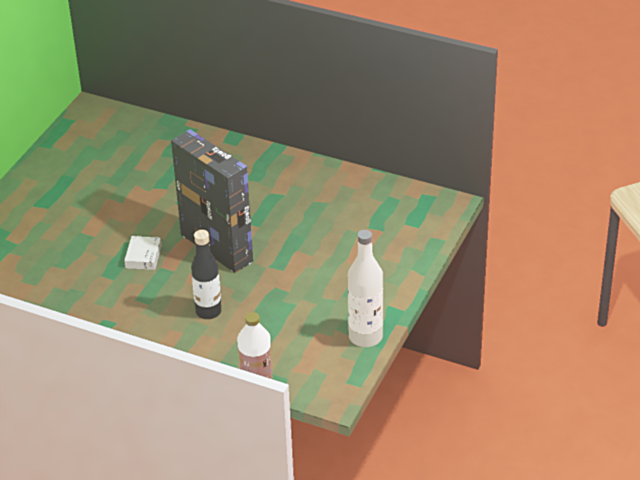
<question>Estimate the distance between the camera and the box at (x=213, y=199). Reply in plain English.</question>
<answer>12.7 ft or so.</answer>
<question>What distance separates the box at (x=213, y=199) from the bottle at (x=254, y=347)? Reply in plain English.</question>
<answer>Looks like 1.5 ft.</answer>
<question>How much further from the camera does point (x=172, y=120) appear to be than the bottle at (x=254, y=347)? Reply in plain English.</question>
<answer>My estimate is 2.7 ft.</answer>
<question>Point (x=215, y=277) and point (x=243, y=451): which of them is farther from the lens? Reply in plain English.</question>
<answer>The more distant is point (x=215, y=277).</answer>
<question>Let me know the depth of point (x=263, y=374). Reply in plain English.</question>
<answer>That's 11.9 ft.</answer>
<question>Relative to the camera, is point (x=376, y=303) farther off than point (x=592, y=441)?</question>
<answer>no</answer>
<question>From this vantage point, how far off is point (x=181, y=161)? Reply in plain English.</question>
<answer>I'd estimate 12.8 ft.</answer>
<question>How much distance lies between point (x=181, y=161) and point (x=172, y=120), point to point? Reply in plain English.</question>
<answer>My estimate is 1.8 ft.</answer>
